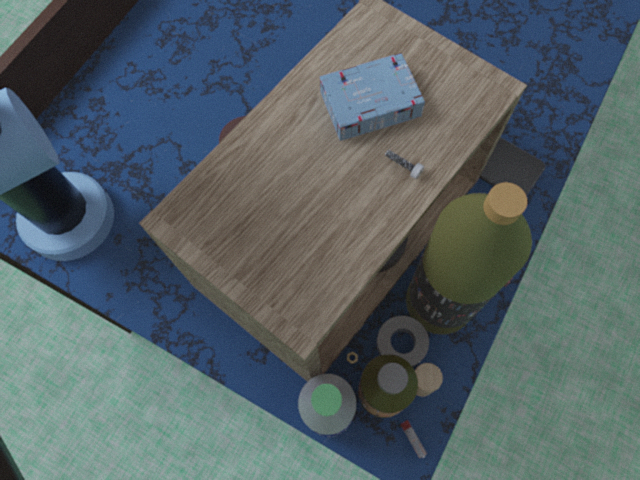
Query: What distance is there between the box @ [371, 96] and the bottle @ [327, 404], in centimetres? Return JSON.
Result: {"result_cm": 30.8}
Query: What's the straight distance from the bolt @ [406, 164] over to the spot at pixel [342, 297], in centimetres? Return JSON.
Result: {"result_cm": 14.7}
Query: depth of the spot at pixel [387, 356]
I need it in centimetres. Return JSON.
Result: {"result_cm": 60.2}
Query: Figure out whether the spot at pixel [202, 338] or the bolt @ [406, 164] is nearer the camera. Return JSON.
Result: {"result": "bolt @ [406, 164]"}
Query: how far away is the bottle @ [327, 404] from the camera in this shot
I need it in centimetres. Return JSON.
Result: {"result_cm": 53.8}
